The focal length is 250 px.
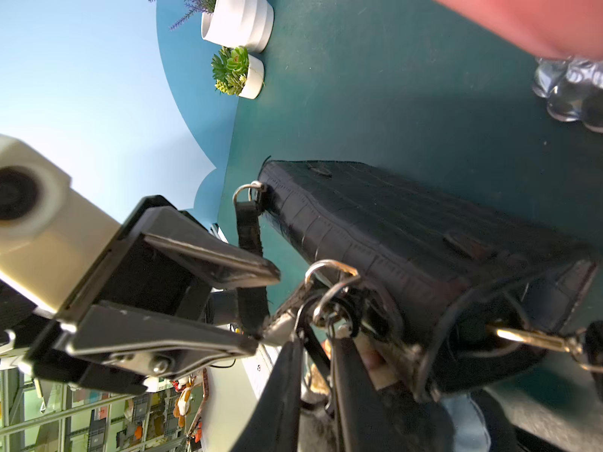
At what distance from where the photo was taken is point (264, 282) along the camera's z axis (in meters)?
0.153

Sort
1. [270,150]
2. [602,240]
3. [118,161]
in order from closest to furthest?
[602,240] < [270,150] < [118,161]

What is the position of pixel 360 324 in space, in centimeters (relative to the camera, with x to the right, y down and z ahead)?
(2.4, 3.8, 10.5)

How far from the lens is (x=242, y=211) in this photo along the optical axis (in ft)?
0.591

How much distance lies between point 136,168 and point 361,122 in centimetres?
63.3

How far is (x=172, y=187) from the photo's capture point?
72.8 cm

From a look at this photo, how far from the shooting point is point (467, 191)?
7.73 inches

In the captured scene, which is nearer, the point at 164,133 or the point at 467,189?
the point at 467,189

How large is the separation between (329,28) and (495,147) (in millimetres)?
283

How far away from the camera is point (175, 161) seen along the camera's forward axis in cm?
70.1

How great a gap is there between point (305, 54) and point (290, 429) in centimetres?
44.6

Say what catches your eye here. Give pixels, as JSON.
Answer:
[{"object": "black glossy bag", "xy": [399, 234]}]

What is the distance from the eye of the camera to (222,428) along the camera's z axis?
1.967ft

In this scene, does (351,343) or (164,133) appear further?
(164,133)

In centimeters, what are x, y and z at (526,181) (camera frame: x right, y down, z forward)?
(15.3, -2.8, 16.7)

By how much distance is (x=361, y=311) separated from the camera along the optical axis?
11.0cm

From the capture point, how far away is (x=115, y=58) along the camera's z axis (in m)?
0.564

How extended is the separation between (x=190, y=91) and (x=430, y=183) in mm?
643
